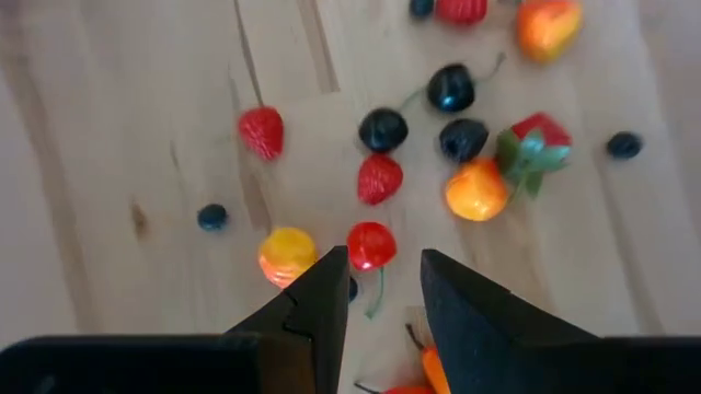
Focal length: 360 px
Query: Please estimate how far the red cherry at (370, 245) lies ahead of the gripper tips along its pointing axis.
Result: around 6.7 centimeters
Query: Give the distance from the end effector fingertips to the yellow-orange fruit at (287, 254).
Result: around 7.7 centimeters
